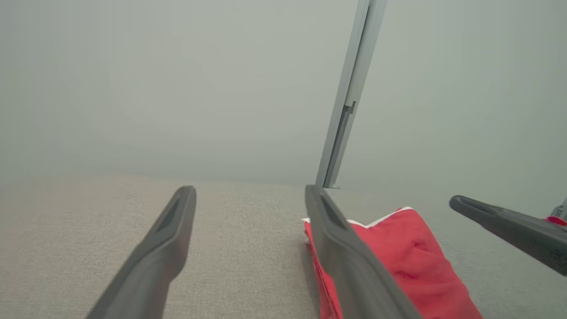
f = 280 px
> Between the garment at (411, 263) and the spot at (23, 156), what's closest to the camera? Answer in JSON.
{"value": "garment at (411, 263)"}
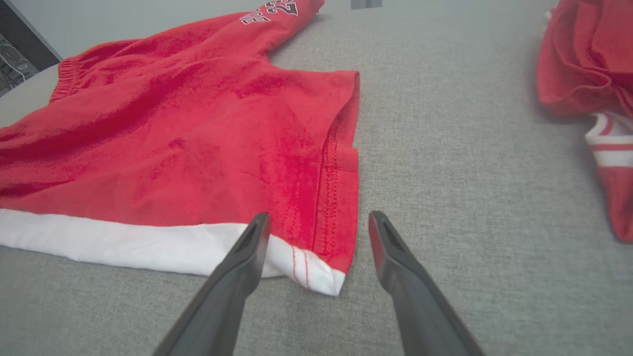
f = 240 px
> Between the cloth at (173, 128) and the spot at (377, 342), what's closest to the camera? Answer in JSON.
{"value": "spot at (377, 342)"}
